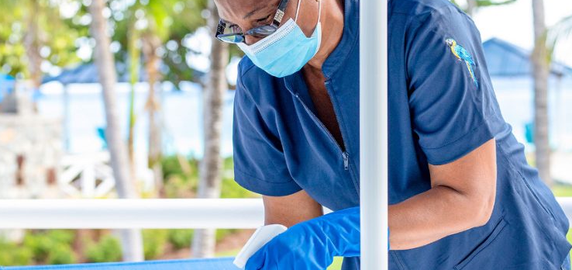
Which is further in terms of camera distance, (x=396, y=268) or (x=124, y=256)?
(x=124, y=256)

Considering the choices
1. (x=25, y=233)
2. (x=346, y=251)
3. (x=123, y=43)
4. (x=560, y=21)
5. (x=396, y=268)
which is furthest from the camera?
(x=123, y=43)

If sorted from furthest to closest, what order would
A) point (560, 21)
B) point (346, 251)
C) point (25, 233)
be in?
1. point (25, 233)
2. point (560, 21)
3. point (346, 251)

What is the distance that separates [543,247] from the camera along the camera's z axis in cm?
132

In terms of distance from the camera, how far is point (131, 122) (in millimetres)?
8411

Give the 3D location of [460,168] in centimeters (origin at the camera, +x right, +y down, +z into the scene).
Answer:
(26, 5, 113)

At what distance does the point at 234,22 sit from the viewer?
4.04 ft

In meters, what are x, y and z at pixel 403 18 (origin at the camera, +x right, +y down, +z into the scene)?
(0.18, -0.18, 1.20)

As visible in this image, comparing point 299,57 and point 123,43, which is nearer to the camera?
point 299,57

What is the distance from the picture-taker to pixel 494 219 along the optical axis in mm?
1287

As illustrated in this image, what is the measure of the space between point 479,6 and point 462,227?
15.6 metres

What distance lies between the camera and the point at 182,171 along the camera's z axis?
1234cm

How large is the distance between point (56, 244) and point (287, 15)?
28.0 ft

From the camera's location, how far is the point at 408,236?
1094mm

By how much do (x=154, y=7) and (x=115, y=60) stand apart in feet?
23.9

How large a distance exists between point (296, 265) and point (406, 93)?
1.17 feet

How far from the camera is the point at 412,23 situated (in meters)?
1.19

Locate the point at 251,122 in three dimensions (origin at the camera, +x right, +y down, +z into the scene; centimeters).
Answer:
(-6, -2, 142)

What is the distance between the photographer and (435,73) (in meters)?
1.15

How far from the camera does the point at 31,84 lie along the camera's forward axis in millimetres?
14340

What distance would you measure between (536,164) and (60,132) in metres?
6.53

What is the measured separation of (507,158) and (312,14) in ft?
1.31

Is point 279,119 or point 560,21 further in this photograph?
point 560,21
